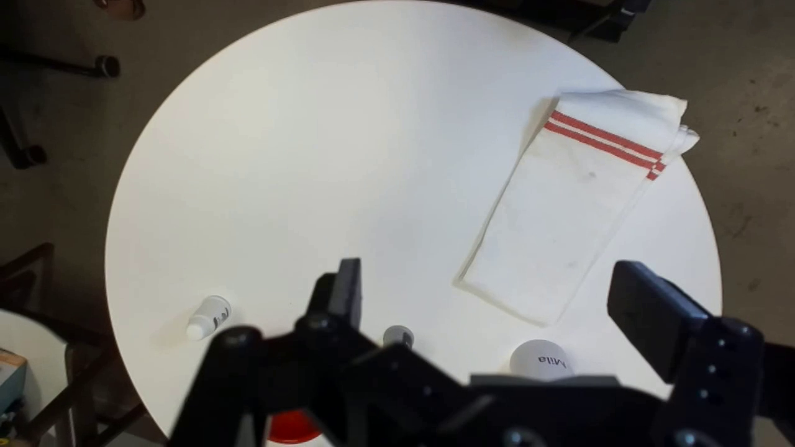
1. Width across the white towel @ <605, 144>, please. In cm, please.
15.3 centimetres
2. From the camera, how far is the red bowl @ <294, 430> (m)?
0.721 metres
